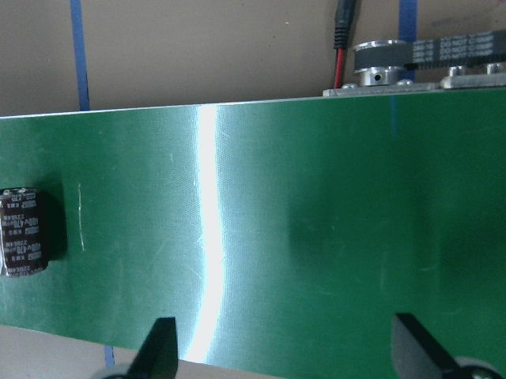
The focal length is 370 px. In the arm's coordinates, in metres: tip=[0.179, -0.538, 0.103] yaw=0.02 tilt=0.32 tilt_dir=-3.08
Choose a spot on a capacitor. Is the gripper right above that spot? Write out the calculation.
Capacitor: at (24, 257)
Going straight down, the gripper lands at: (300, 292)
Gap right in the image ~ -0.168 m
Gap up in the image ~ 0.013 m
Image right, in the arm's axes = (cos(yaw), sin(yaw)) = (cos(0.02), sin(0.02)) = (1.000, 0.020)
Image up, in the arm's axes = (-sin(yaw), cos(yaw)) = (-0.020, 1.000)
Move = gap right * image right + gap up * image up = -0.168 * (1.000, 0.020) + 0.013 * (-0.020, 1.000) = (-0.168, 0.010) m
Target = tip + move = (0.179, -0.538) + (-0.168, 0.010) = (0.011, -0.528) m
Distance to move = sqrt((-0.168)**2 + 0.010**2) = 0.168 m
Lined up (within 0.02 m)? 0.168 >= 0.02, so no
